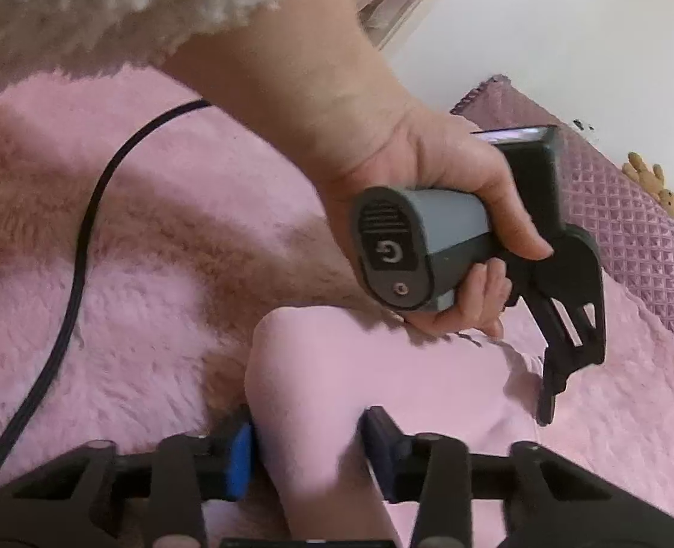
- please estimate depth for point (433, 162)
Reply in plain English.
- The camera is 16.5 centimeters from point (433, 162).
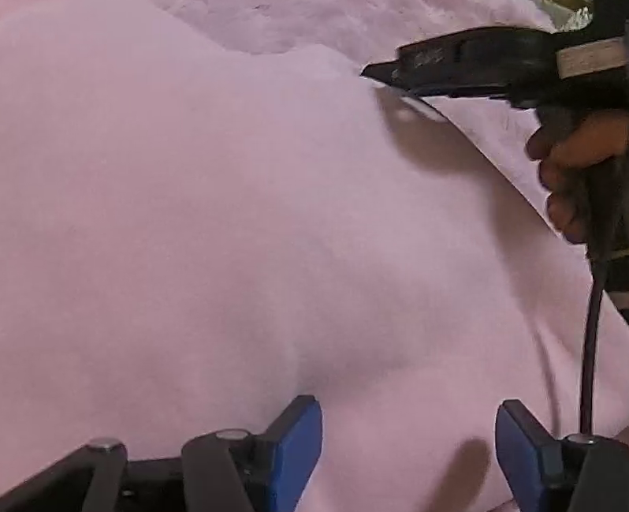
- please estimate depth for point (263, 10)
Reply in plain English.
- The camera is 45.3 centimeters from point (263, 10).
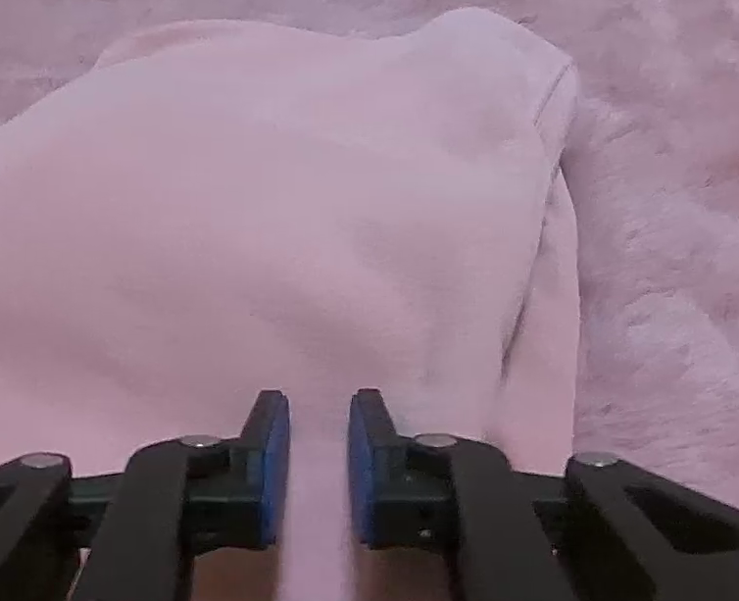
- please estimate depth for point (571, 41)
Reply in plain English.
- The camera is 40.3 centimeters from point (571, 41).
